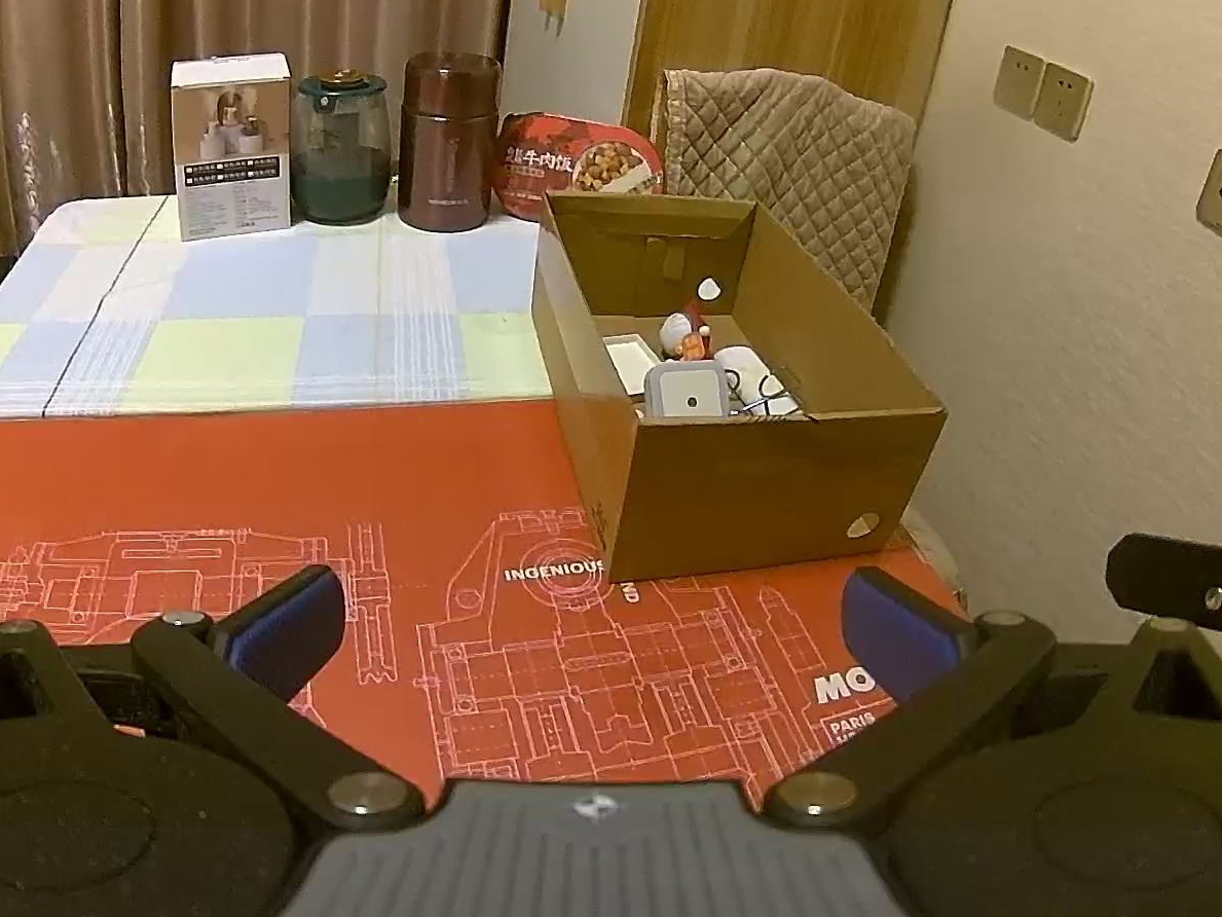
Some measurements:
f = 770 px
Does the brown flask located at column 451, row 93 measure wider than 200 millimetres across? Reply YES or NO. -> NO.
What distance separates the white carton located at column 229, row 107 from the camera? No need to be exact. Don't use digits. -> Seven hundred seven millimetres.
